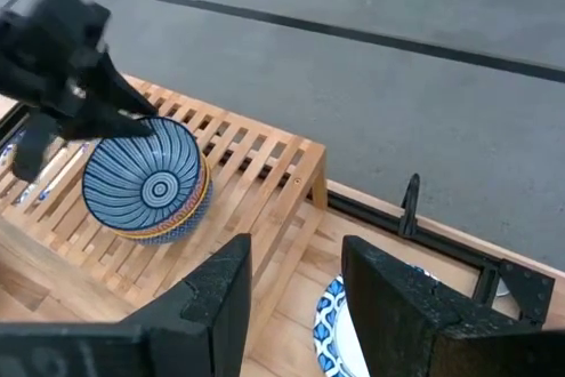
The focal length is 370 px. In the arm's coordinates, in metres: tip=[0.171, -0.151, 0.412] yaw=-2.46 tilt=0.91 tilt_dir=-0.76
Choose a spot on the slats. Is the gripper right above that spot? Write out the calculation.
Slats: at (249, 151)
Where the gripper would land: (323, 368)
Gap right in the picture: about -0.072 m
Gap up in the picture: about 0.236 m
Picture right, in the arm's axes = (cos(yaw), sin(yaw)) = (cos(-2.46), sin(-2.46)) = (-0.777, -0.630)
Picture up, in the arm's axes = (-sin(yaw), cos(yaw)) = (0.630, -0.777)
Move = gap right * picture right + gap up * picture up = -0.072 * (-0.777, -0.630) + 0.236 * (0.630, -0.777) = (0.205, -0.138) m
New position = tip + move = (0.171, -0.151) + (0.205, -0.138) = (0.376, -0.289) m
Distance to move = sqrt(0.205^2 + (-0.138)^2) = 0.247 m
Lined up (within 0.02 m)? 0.247 >= 0.02, so no
